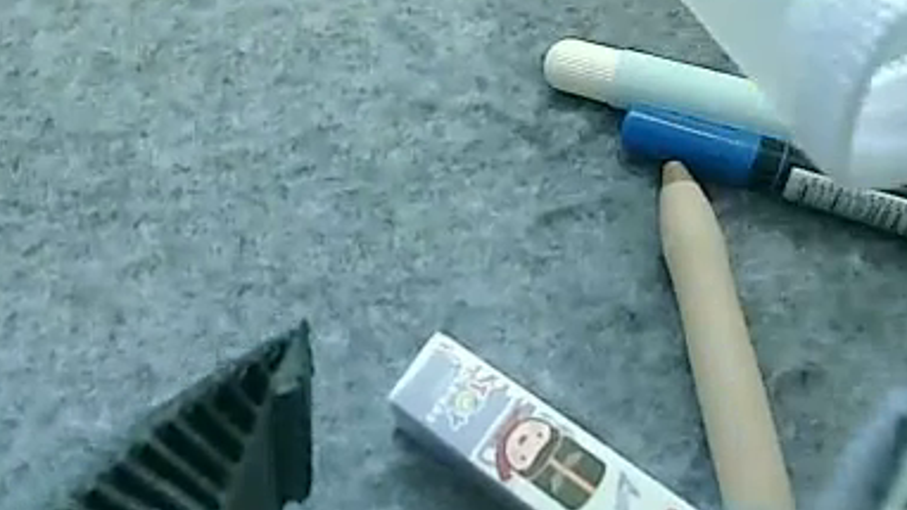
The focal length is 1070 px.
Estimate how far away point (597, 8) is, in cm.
23.7
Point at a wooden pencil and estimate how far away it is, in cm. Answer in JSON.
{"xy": [725, 342], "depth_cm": 18.8}
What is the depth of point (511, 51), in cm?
23.5
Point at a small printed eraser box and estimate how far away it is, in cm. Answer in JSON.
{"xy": [542, 463], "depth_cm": 17.4}
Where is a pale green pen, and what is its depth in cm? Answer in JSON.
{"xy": [649, 77], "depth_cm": 21.7}
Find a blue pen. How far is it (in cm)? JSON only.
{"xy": [720, 153], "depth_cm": 20.7}
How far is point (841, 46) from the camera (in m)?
0.113
